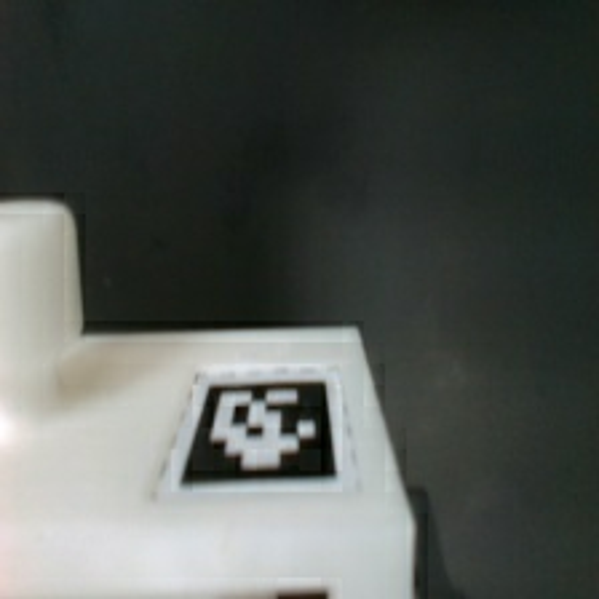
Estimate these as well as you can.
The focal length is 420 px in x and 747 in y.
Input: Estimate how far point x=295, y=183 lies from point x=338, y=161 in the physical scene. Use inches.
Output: 0.5 inches
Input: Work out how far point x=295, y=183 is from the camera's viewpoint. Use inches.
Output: 4.9 inches
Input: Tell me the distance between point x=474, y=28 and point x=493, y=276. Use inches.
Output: 1.7 inches
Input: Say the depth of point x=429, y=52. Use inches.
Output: 4.6 inches
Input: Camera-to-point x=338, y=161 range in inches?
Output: 4.8 inches
